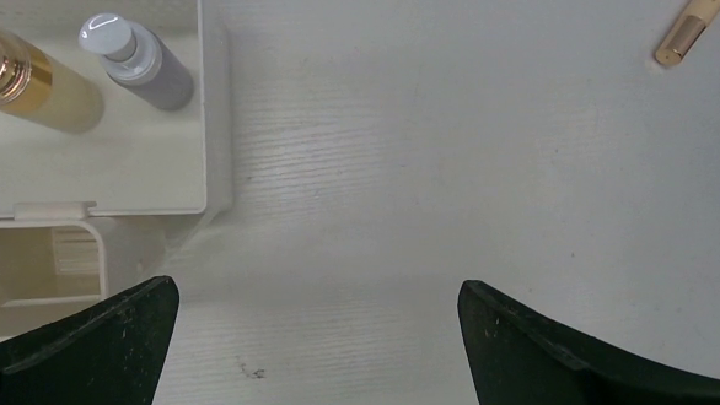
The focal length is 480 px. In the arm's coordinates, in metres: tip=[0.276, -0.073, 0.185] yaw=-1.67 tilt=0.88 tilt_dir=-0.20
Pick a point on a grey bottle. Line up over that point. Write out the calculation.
Grey bottle: pixel (144, 60)
Going straight down, the gripper lands at: (298, 258)
Offset right in the image ≈ -0.074 m
Offset up in the image ≈ 0.096 m
Image right, in the arm's axes = (cos(yaw), sin(yaw)) = (cos(-1.67), sin(-1.67)) = (-0.099, -0.995)
Image up, in the arm's axes = (-sin(yaw), cos(yaw)) = (0.995, -0.099)
Move = offset right × image right + offset up × image up = -0.074 × (-0.099, -0.995) + 0.096 × (0.995, -0.099) = (0.103, 0.064) m
Goal = tip + move = (0.276, -0.073) + (0.103, 0.064) = (0.379, -0.009) m
Length of the move = √(0.103² + 0.064²) = 0.121 m
Lined up already (within 0.02 m)? 0.121 ≥ 0.02, so no
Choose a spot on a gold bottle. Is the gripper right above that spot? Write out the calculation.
Gold bottle: pixel (15, 79)
Going straight down, the gripper lands at: (298, 258)
Offset right in the image ≈ -0.127 m
Offset up in the image ≈ 0.084 m
Image right, in the arm's axes = (cos(yaw), sin(yaw)) = (cos(-1.67), sin(-1.67)) = (-0.099, -0.995)
Image up, in the arm's axes = (-sin(yaw), cos(yaw)) = (0.995, -0.099)
Move = offset right × image right + offset up × image up = -0.127 × (-0.099, -0.995) + 0.084 × (0.995, -0.099) = (0.096, 0.118) m
Goal = tip + move = (0.276, -0.073) + (0.096, 0.118) = (0.372, 0.045) m
Length of the move = √(0.096² + 0.118²) = 0.152 m
Lined up (within 0.02 m)? 0.152 ≥ 0.02, so no
